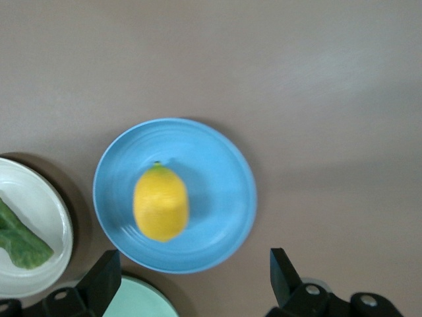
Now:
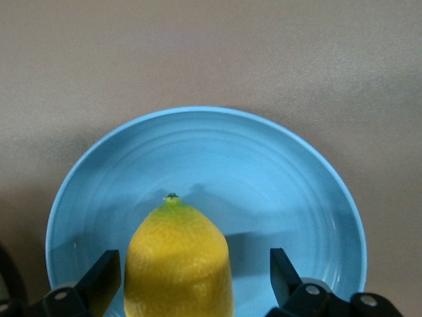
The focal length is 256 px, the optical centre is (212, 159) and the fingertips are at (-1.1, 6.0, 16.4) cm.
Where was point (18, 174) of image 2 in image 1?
[75, 152]
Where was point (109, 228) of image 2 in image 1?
[124, 182]
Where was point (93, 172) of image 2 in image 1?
[117, 151]
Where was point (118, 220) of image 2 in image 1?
[129, 177]
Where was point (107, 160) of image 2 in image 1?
[124, 144]
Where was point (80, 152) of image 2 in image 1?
[109, 141]
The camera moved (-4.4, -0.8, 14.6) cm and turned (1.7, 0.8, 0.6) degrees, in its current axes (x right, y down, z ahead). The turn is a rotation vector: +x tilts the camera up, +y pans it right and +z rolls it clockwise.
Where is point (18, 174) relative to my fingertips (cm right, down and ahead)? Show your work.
Same point in image 1: (75, 152)
Lens distortion: small
With the camera's turn undone = (75, 152) rotated by (-1.7, -0.8, -0.6) degrees = (70, 161)
Parallax in x = 70 − 18 = 52 px
Pixels from centre = 70 − 212 = -142 px
Depth = (focal length × move right − pixels from centre × move ahead) ÷ parallax = (256 × (-4.4) − (-142) × 14.6) ÷ 52 = (-1126.4 − (-2073.2)) ÷ 52 = 946.8 ÷ 52 = 18.2 cm
Right of the camera ≈ -14.0 cm
Down from the camera ≈ 1.1 cm
Offset = (right, down, depth) − fingertips = (-14.0, 1.1, 18.2) − (-1.1, 6.0, 16.4) = (-12.9, -4.9, 1.8) cm
Between the fingers? no
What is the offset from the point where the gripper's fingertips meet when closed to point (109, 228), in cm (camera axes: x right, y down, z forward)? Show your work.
Same point in image 1: (124, 182)
Lens distortion: small
With the camera's turn undone = (124, 182) rotated by (-1.7, -0.8, -0.6) degrees = (120, 191)
Parallax in y = 191 − 228 = -37 px
Pixels from centre = 191 − 159 = 32 px
Depth = (focal length × move down − pixels from centre × move ahead) ÷ parallax = (256 × (-0.8) − 32 × 14.6) ÷ (-37) = (-204.8 − 467.2) ÷ (-37) = -672 ÷ (-37) = 18.2 cm
Right of the camera = (x − centre x) × depth ÷ focal length = (109 − 212) × 18.2 ÷ 256 = -7.3 cm
Down from the camera = (y − centre y) × depth ÷ focal length = (228 − 159) × 18.2 ÷ 256 = 4.9 cm
Offset = (right, down, depth) − fingertips = (-7.3, 4.9, 18.2) − (-1.1, 6.0, 16.4) = (-6.2, -1.1, 1.8) cm
Between the fingers? no
